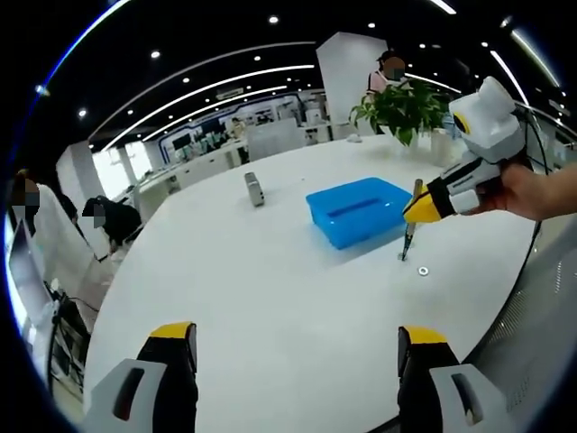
What's the camera's distance to the potted plant at (406, 108)? Round it.
47cm
Is the distance from the camera to the spot at pixel (373, 192) greater than the distance to the spot at pixel (239, 157)?
no
Which one is more distant from the lens: the spot at pixel (230, 129) or the spot at pixel (322, 124)?
the spot at pixel (230, 129)
From where this photo was taken, how far away is the spot at pixel (237, 316)? Round it.
24cm
Give the depth of the spot at pixel (403, 201) relative to the camera. Round it.
29cm
